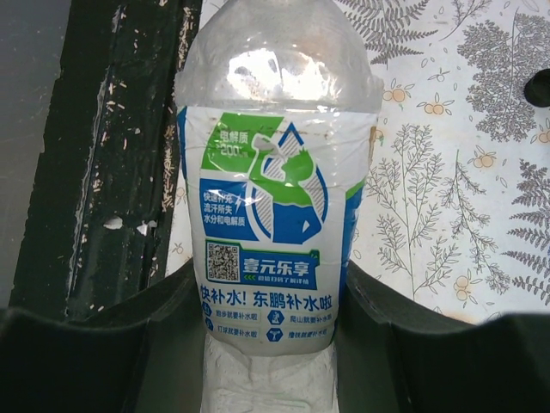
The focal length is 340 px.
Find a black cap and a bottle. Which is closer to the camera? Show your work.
Black cap: pixel (537, 88), depth ≈ 28.7 cm
Bottle: pixel (279, 92), depth ≈ 8.5 cm
Depths: 8.5 < 28.7
Closer to the camera: bottle
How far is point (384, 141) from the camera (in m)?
0.30
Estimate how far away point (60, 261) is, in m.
0.30
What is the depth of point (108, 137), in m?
0.33
